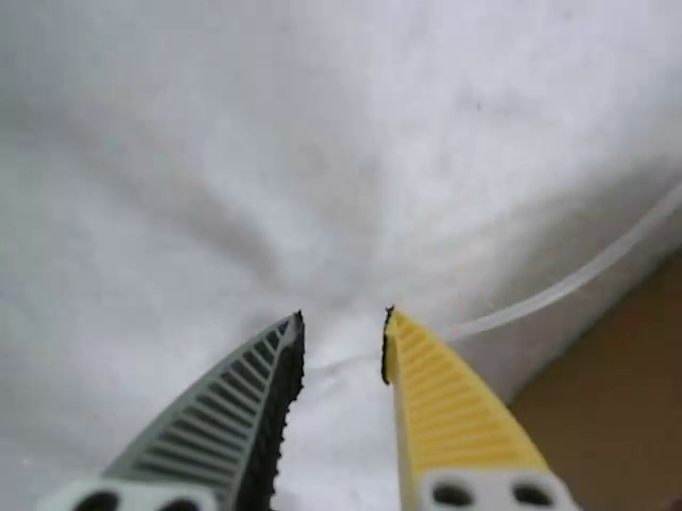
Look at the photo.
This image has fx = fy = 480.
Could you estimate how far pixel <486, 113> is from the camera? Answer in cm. 10.2 cm
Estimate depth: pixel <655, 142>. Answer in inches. 4.2 in
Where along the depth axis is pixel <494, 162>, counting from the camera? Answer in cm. 11.0 cm
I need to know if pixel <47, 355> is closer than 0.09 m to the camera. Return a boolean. false
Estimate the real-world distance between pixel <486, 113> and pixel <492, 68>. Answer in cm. 0.9 cm
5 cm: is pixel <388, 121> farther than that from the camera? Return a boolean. true
